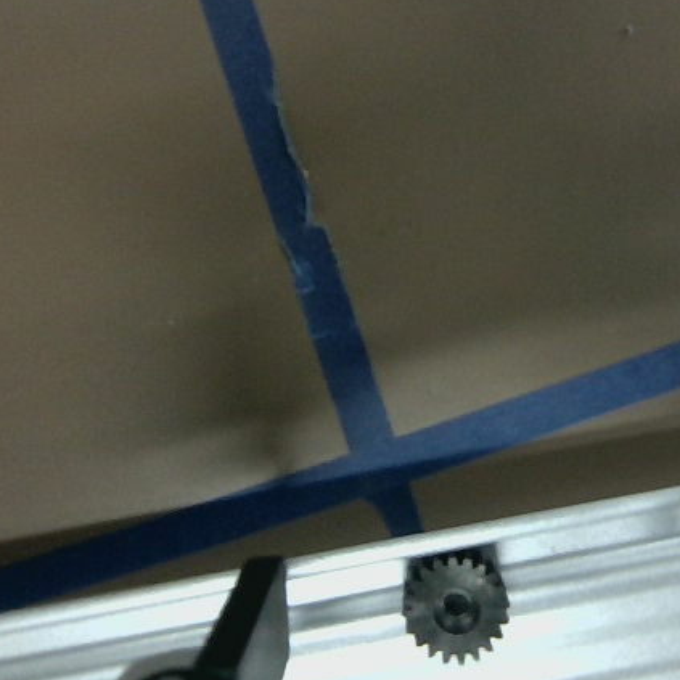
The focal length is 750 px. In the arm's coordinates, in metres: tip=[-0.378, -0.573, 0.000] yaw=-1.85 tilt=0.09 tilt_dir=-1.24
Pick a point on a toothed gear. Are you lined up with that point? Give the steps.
Toothed gear: pixel (454, 597)
Where the gripper would land: (482, 581)
Error right in the picture ≈ -0.007 m
Error up in the picture ≈ 0.000 m
Picture right, in the arm's axes = (cos(yaw), sin(yaw)) = (cos(-1.85), sin(-1.85)) = (-0.276, -0.961)
Picture up, in the arm's axes = (-sin(yaw), cos(yaw)) = (0.961, -0.276)
Move = error right * picture right + error up * picture up = -0.007 * (-0.276, -0.961) + 0.000 * (0.961, -0.276) = (0.002, 0.007) m
Target = tip + move = (-0.378, -0.573) + (0.002, 0.007) = (-0.376, -0.566) m
Length of the move = sqrt(0.002^2 + 0.007^2) = 0.007 m
Lined up (within 0.02 m)? 0.007 < 0.02, so yes
